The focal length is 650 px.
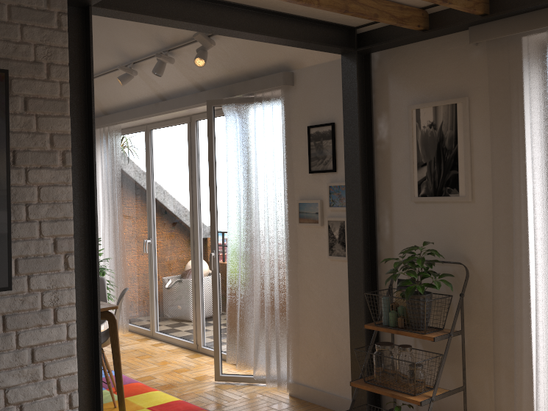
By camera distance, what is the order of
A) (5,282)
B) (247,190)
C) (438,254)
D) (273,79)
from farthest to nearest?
(247,190) → (273,79) → (438,254) → (5,282)

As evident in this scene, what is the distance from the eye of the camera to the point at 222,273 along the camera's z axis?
17.1 ft

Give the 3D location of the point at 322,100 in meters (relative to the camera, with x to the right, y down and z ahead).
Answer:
(0.33, -0.72, 4.46)

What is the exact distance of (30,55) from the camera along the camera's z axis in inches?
104

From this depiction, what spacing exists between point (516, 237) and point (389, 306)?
0.80 m

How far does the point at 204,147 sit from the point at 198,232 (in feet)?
2.64

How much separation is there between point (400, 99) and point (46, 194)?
7.14 feet

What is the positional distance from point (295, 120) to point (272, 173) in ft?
1.49

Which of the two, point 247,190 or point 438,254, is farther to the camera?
point 247,190

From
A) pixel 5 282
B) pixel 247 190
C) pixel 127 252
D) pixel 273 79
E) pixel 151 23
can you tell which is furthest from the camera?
pixel 127 252

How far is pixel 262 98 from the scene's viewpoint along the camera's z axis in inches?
195

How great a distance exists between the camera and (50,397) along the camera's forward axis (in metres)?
2.70

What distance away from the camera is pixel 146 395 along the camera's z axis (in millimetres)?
4932

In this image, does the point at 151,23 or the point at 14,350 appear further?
the point at 151,23

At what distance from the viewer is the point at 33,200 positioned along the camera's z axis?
2.65 meters

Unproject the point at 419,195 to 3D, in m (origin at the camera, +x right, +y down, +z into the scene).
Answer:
(0.86, -0.06, 3.80)

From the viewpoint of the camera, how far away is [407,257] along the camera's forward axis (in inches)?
140

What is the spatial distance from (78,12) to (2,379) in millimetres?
1581

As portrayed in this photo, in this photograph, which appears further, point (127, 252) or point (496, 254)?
point (127, 252)

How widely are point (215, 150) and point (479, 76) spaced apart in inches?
92.4

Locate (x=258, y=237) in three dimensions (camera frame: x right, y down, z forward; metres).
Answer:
(-0.12, 0.24, 4.96)

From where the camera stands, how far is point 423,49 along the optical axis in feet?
12.4

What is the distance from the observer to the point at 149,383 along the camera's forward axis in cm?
529
